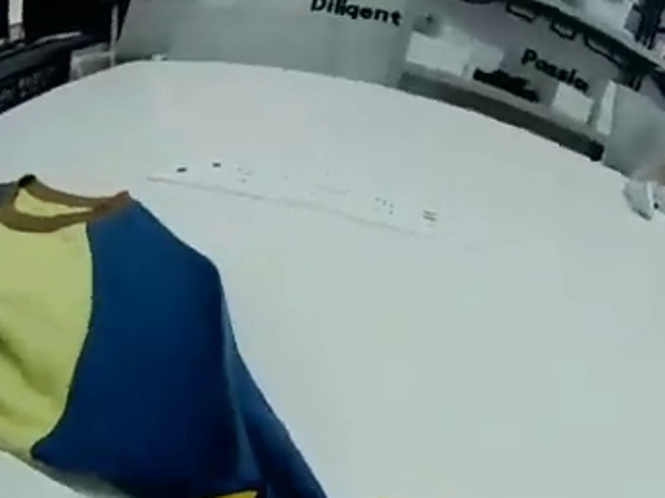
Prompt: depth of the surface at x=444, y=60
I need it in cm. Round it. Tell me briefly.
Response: Roughly 172 cm from the viewpoint.

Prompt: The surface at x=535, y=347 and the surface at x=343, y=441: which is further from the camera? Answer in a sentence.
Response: The surface at x=535, y=347 is deeper.

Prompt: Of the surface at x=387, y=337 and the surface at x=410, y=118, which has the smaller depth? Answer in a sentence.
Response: The closer one is the surface at x=387, y=337.

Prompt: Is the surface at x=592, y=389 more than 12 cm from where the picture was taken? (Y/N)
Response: Y

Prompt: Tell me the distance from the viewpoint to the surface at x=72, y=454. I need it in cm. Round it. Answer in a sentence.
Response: The camera is 13 cm from the surface at x=72, y=454.

